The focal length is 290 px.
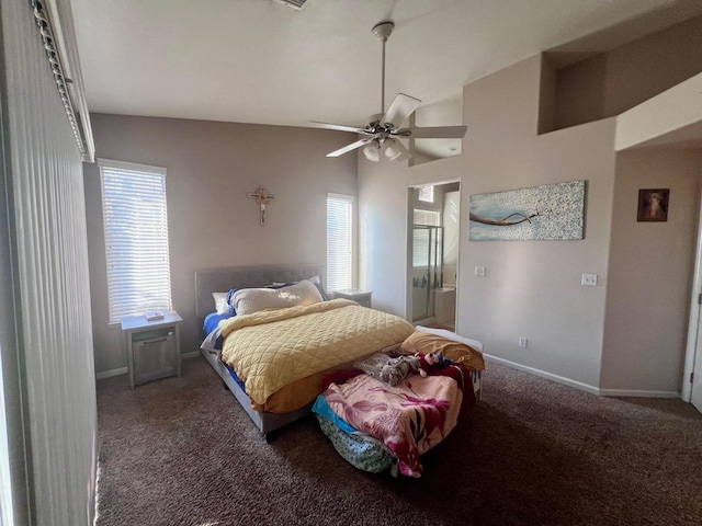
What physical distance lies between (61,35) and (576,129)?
3.65 meters

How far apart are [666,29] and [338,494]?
4561mm

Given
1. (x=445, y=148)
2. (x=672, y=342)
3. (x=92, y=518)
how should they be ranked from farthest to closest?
1. (x=445, y=148)
2. (x=672, y=342)
3. (x=92, y=518)

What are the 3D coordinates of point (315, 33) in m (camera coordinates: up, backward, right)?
(1.77, -2.23, -0.27)

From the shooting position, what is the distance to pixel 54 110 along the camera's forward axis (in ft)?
3.52

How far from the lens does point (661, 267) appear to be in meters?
2.64

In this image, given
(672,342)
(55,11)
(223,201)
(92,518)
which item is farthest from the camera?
(223,201)

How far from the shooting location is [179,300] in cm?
351

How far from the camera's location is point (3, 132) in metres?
0.57

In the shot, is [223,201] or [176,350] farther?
[223,201]

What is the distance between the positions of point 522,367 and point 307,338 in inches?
98.4

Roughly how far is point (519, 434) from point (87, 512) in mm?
2645

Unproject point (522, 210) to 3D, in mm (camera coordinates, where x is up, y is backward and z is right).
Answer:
(565, -3146, 1861)

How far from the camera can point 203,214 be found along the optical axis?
3604mm

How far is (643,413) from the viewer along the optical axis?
249cm

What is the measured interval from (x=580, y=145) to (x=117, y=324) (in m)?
5.04

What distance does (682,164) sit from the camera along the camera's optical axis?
8.28 feet

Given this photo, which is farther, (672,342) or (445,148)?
(445,148)

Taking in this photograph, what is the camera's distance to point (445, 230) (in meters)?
6.17

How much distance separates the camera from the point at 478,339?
12.0ft

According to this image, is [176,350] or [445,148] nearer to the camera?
[176,350]

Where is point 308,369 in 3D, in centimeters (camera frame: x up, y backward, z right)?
(-81, -219, -32)

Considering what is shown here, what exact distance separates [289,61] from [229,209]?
195cm
